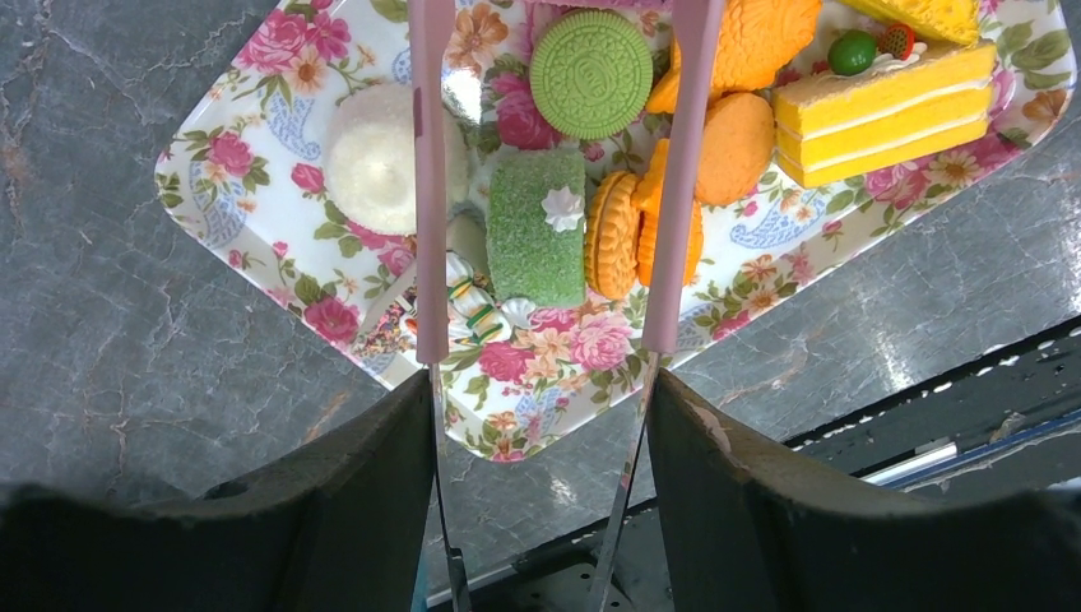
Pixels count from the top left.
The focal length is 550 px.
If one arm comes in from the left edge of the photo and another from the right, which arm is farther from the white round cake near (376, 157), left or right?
right
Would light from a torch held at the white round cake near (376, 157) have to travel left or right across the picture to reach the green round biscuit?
right
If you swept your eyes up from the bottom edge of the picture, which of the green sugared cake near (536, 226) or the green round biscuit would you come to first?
the green sugared cake
